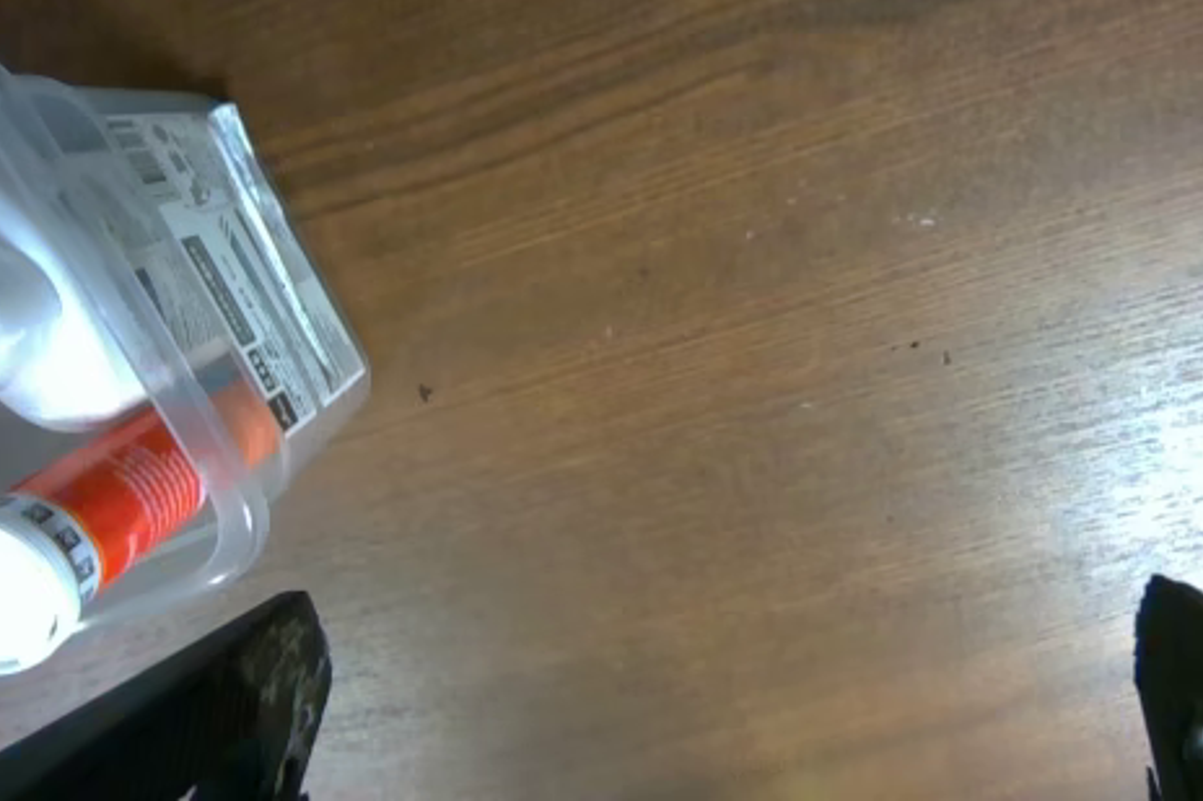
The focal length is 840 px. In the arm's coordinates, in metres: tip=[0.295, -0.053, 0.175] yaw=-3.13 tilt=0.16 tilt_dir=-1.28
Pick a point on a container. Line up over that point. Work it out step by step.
Container: pixel (102, 299)
Where the gripper would land: (726, 283)
Error right in the picture ≈ -0.133 m
Error up in the picture ≈ 0.017 m
Picture right, in the arm's axes = (cos(yaw), sin(yaw)) = (cos(-3.13), sin(-3.13)) = (-1.000, -0.012)
Picture up, in the arm's axes = (-sin(yaw), cos(yaw)) = (0.012, -1.000)
Move = error right · picture right + error up · picture up = -0.133 · (-1.000, -0.012) + 0.017 · (0.012, -1.000) = (0.133, -0.015) m
Target = tip + move = (0.295, -0.053) + (0.133, -0.015) = (0.428, -0.068) m
Distance to move = √(0.133² + (-0.015)²) = 0.134 m
Lined up before the move (within 0.02 m)? 0.134 ≥ 0.02, so no
